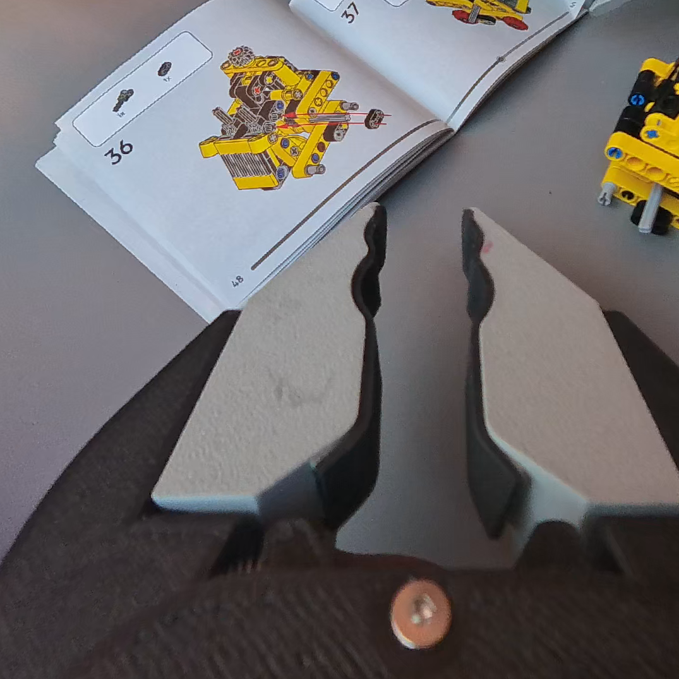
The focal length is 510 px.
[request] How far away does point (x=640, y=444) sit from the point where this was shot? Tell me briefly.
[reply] The camera is 67 mm from point (x=640, y=444).
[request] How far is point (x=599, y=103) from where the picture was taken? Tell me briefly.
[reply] Point (x=599, y=103) sits about 204 mm away.
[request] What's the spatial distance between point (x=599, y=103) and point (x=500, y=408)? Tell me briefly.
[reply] That's roughly 200 mm.
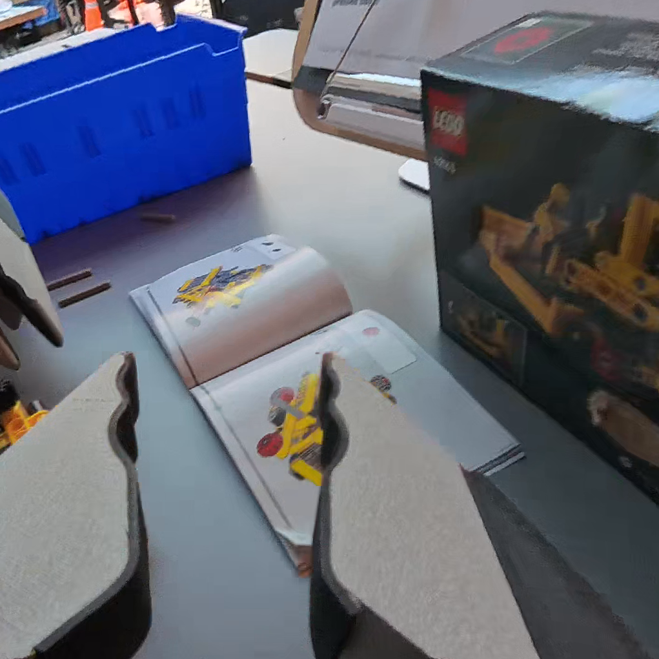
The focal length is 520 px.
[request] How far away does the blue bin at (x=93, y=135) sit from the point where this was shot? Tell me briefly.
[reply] The camera is 412 mm from the blue bin at (x=93, y=135).
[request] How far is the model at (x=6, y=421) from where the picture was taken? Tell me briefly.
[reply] The model at (x=6, y=421) sits about 161 mm away.
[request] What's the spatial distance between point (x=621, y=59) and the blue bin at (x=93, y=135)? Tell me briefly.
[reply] That's roughly 370 mm.
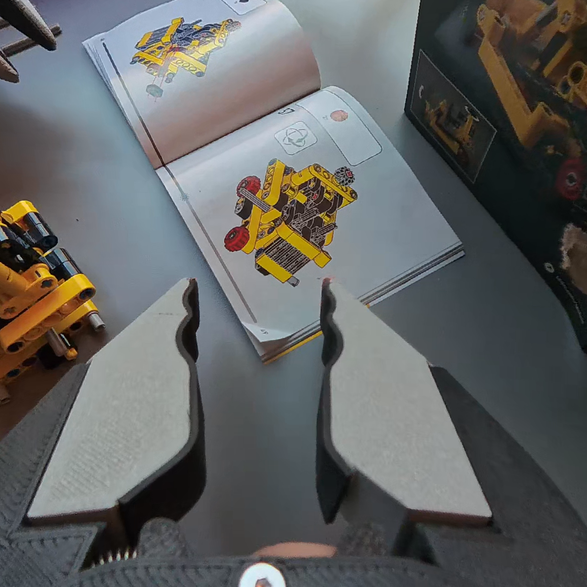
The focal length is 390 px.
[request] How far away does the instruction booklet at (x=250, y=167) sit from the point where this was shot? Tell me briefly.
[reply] The camera is 185 mm from the instruction booklet at (x=250, y=167).
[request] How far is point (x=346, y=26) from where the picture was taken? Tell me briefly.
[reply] Point (x=346, y=26) sits about 245 mm away.
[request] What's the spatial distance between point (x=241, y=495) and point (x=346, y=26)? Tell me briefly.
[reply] That's roughly 258 mm.
